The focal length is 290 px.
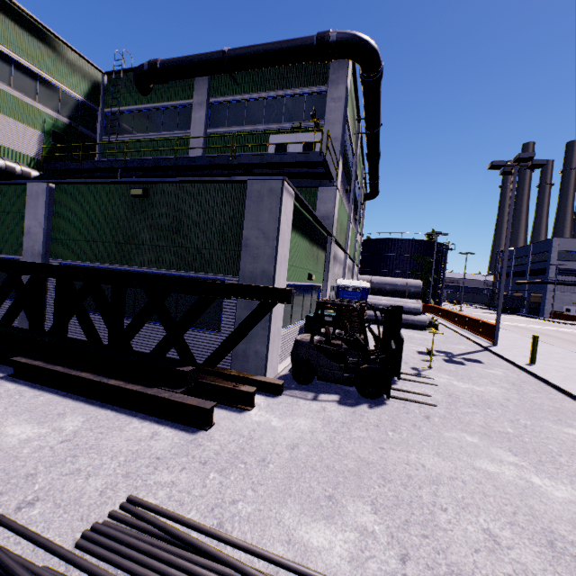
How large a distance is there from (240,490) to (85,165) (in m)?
17.9

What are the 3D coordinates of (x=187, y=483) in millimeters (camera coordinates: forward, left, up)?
(3641, 1269, -2474)

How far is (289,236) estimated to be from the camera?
7777mm

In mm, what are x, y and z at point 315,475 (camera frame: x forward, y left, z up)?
(4016, -383, -2616)

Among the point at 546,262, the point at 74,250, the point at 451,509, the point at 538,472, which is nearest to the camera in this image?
the point at 451,509

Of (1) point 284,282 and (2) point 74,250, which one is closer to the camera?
(1) point 284,282

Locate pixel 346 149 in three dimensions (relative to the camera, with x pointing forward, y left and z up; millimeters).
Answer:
(17938, -3672, 8604)

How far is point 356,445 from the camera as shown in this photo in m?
4.89

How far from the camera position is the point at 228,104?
16625mm

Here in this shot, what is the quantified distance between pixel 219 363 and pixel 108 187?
21.1 feet

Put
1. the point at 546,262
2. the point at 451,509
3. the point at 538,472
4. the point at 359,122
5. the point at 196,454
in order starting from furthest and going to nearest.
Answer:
1. the point at 546,262
2. the point at 359,122
3. the point at 538,472
4. the point at 196,454
5. the point at 451,509

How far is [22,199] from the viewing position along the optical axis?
9.91 metres

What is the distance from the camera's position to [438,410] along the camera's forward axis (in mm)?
6625

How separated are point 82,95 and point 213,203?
17778 millimetres

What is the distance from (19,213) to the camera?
32.7 ft

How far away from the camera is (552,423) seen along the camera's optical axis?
6.52 metres

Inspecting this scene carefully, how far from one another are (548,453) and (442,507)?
3.17 m

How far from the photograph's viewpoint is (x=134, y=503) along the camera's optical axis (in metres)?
3.21

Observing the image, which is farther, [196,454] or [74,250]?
[74,250]

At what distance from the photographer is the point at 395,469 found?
4324mm

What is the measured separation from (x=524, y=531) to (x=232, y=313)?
634 centimetres

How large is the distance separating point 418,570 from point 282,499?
1.52m

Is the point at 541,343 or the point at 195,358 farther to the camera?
the point at 541,343
